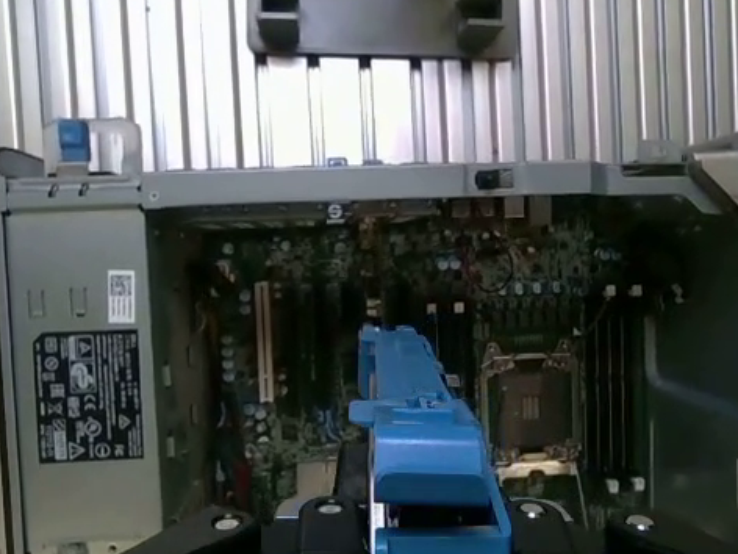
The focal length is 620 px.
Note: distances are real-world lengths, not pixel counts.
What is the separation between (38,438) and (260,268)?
193 millimetres

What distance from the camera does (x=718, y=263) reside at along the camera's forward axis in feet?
1.250

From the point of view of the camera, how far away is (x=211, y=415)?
435 millimetres

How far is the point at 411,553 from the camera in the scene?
0.342 ft

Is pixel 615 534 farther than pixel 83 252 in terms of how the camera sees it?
No

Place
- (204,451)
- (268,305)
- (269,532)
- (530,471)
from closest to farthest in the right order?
(269,532) → (204,451) → (268,305) → (530,471)

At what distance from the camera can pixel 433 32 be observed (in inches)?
18.70

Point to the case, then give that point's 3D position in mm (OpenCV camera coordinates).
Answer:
[377,190], at (4, -42, 303)

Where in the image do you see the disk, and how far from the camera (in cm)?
[424,495], 11.0 cm

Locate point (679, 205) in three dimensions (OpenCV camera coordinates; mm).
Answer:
(183, -42, 366)

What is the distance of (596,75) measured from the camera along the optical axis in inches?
19.36

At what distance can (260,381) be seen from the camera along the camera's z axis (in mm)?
438

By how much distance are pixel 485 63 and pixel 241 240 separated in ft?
0.764

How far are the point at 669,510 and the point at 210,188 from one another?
0.409m

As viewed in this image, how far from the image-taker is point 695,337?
0.414 metres

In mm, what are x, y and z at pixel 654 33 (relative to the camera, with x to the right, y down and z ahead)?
(228, -194, 495)

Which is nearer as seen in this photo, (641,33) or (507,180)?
(507,180)

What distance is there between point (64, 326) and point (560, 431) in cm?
35.5

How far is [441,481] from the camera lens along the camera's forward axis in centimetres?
11.0
